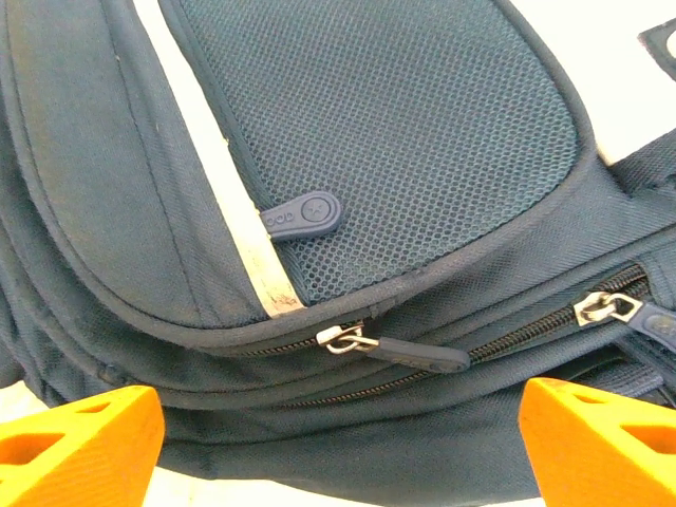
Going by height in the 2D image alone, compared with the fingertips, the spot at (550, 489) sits lower.
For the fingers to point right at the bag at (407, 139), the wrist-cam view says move up.
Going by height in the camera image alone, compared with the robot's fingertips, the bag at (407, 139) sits higher.
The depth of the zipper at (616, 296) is 12.9 cm.
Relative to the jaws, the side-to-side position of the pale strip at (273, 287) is 1.8 cm to the left.
